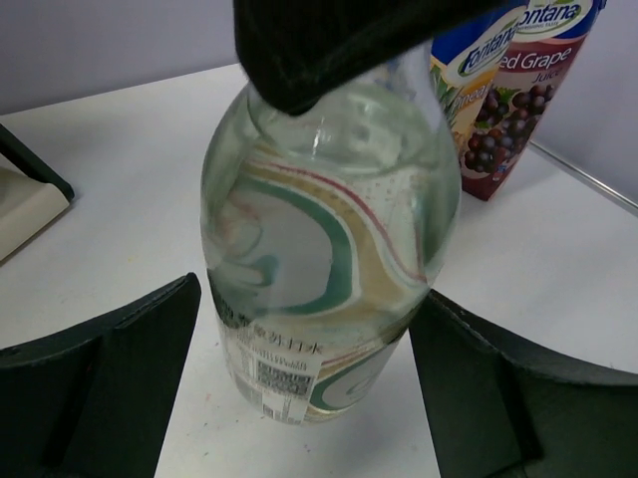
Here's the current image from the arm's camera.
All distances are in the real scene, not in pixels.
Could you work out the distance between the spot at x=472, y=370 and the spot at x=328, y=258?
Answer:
4.2 centimeters
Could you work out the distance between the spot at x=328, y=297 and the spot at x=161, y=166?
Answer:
40.3 centimeters
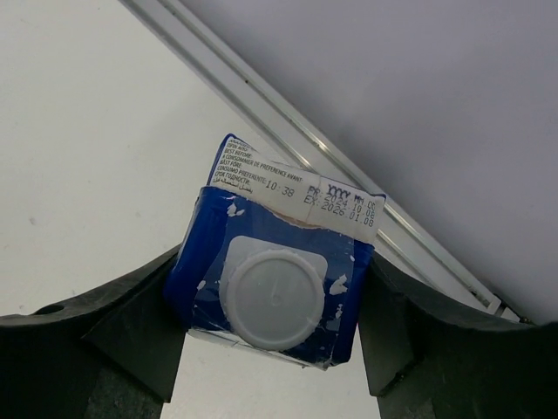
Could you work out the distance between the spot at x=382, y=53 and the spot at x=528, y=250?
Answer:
24.0 centimeters
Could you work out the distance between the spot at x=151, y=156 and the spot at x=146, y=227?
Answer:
7.0 centimeters
